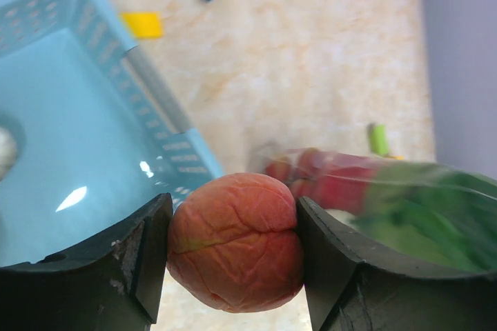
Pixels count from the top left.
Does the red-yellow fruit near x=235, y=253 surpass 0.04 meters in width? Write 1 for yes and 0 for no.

1

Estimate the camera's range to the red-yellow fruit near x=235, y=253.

11.5 centimeters

